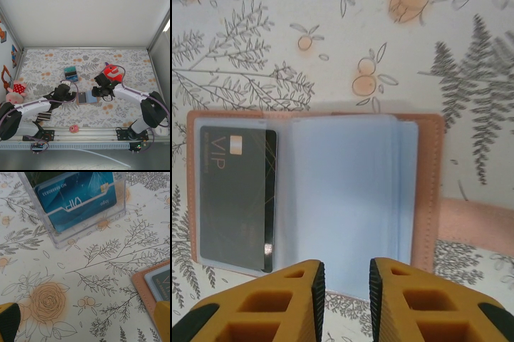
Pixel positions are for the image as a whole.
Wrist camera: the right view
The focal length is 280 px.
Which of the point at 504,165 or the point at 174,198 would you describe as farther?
the point at 174,198

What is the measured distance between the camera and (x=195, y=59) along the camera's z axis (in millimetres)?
183

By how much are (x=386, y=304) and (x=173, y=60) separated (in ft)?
0.675

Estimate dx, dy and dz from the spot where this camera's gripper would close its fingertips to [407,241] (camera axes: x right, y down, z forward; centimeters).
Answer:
(3.1, 0.2, 4.7)

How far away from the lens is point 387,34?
0.142m

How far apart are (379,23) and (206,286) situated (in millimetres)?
205

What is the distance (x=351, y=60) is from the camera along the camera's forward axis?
149 mm

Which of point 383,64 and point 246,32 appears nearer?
point 383,64

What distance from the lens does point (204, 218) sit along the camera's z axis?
0.592 feet

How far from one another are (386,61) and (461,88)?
0.130 feet

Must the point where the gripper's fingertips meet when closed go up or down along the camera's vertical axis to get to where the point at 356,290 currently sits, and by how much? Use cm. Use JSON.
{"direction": "down", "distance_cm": 3.2}

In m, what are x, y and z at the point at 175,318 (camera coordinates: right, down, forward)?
(-0.127, 0.112, 0.214)

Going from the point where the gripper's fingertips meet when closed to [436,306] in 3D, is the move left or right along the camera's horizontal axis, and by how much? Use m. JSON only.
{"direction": "right", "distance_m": 0.023}

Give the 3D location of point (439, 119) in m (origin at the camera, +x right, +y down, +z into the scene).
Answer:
(0.047, -0.025, 0.136)

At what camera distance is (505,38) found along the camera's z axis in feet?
0.411

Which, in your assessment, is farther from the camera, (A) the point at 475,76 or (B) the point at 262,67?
(B) the point at 262,67

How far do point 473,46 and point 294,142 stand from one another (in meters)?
0.101

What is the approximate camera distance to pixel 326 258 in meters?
0.156

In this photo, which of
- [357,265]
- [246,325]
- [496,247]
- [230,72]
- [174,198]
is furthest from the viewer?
[174,198]

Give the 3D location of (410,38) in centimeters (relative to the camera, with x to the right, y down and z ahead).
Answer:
(3.4, -6.6, 13.9)

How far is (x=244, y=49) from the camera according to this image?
0.560 ft

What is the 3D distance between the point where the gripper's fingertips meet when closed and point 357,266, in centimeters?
6.0

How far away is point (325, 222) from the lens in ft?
0.503

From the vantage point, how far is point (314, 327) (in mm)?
76

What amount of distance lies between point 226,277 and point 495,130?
0.621ft

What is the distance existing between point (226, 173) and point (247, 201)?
0.88 inches

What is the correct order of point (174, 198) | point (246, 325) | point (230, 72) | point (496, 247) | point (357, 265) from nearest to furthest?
point (246, 325) → point (496, 247) → point (357, 265) → point (230, 72) → point (174, 198)
